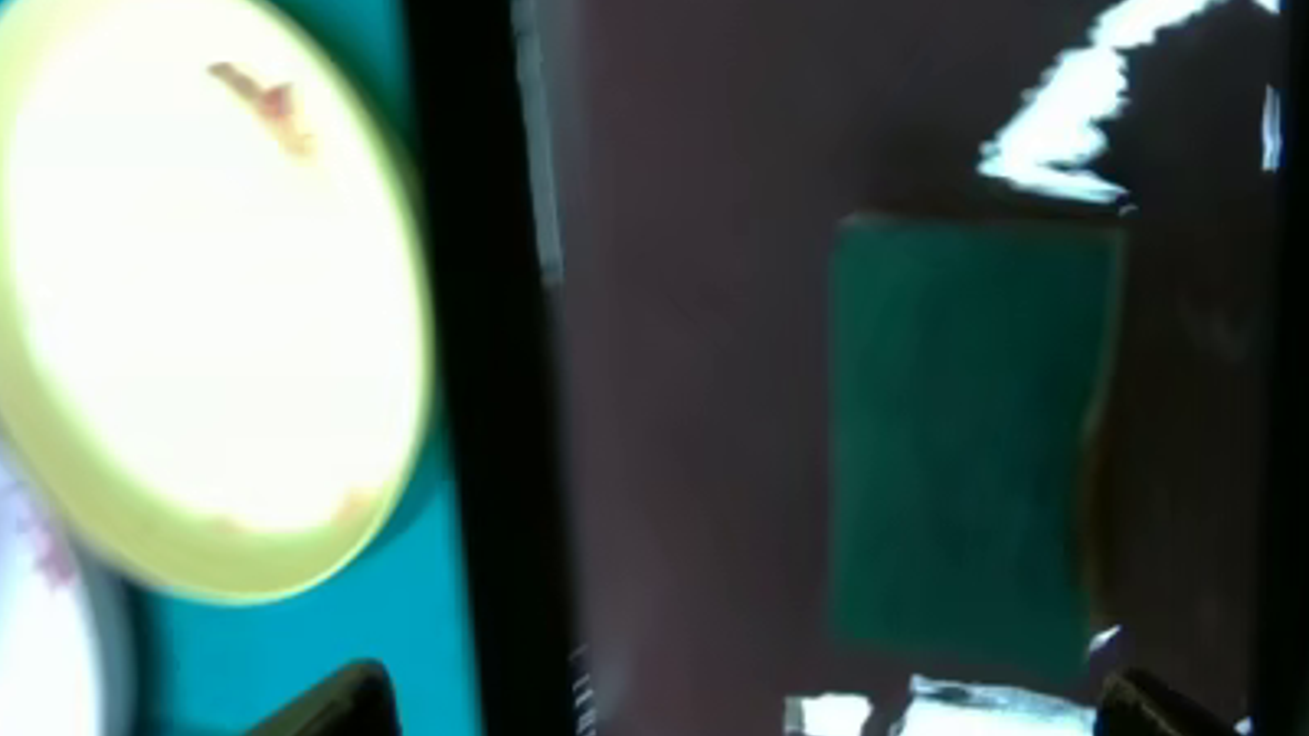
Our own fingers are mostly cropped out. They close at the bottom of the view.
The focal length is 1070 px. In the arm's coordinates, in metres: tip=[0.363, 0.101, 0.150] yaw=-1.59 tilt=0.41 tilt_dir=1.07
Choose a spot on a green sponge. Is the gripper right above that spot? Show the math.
Green sponge: pixel (970, 302)
Where the gripper would land: (972, 366)
Gap right in the picture ≈ -0.001 m
Gap up in the picture ≈ 0.013 m
Picture right, in the arm's axes = (cos(yaw), sin(yaw)) = (cos(-1.59), sin(-1.59)) = (-0.019, -1.000)
Picture up, in the arm's axes = (-sin(yaw), cos(yaw)) = (1.000, -0.019)
Move = gap right × picture right + gap up × picture up = -0.001 × (-0.019, -1.000) + 0.013 × (1.000, -0.019) = (0.013, 0.001) m
Target = tip + move = (0.363, 0.101) + (0.013, 0.001) = (0.376, 0.102) m
Distance to move = √(0.013² + 0.001²) = 0.013 m
Lined up (within 0.02 m)? 0.013 < 0.02, so yes
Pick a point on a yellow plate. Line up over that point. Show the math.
Yellow plate: pixel (178, 250)
Where the gripper would land: (972, 366)
Gap right in the picture ≈ -0.242 m
Gap up in the picture ≈ 0.004 m
Picture right, in the arm's axes = (cos(yaw), sin(yaw)) = (cos(-1.59), sin(-1.59)) = (-0.019, -1.000)
Picture up, in the arm's axes = (-sin(yaw), cos(yaw)) = (1.000, -0.019)
Move = gap right × picture right + gap up × picture up = -0.242 × (-0.019, -1.000) + 0.004 × (1.000, -0.019) = (0.009, 0.242) m
Target = tip + move = (0.363, 0.101) + (0.009, 0.242) = (0.372, 0.343) m
Distance to move = √(0.009² + 0.242²) = 0.242 m
Lined up already (within 0.02 m)? 0.242 ≥ 0.02, so no
